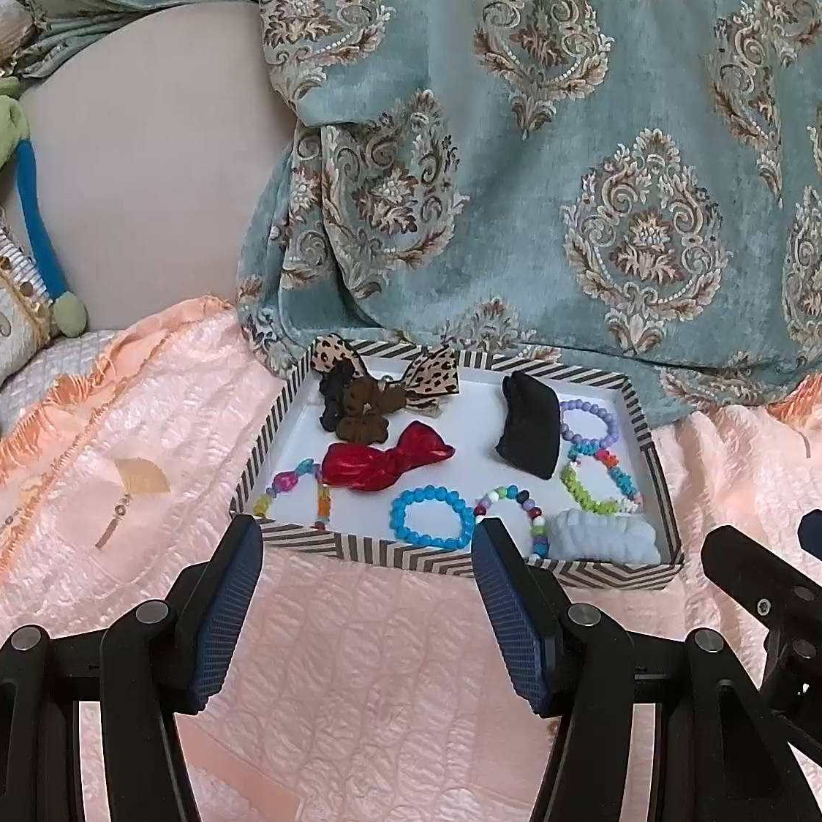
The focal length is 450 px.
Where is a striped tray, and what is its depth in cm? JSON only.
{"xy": [393, 553], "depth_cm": 28.6}
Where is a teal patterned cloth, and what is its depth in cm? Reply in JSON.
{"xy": [567, 151], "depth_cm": 39.2}
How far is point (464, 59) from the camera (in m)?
0.350
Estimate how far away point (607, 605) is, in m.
0.265
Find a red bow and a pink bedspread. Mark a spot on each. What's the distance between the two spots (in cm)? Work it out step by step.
Red bow: at (348, 464), depth ≈ 35.1 cm
Pink bedspread: at (368, 745), depth ≈ 20.4 cm
Offset in the image plane ≈ 14.7 cm
Depth offset = 35.1 - 20.4 = 14.7 cm
Total distance = sqrt(offset in the image plane^2 + depth offset^2) = sqrt(14.7^2 + 14.7^2) = 20.8 cm
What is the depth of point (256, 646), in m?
0.253
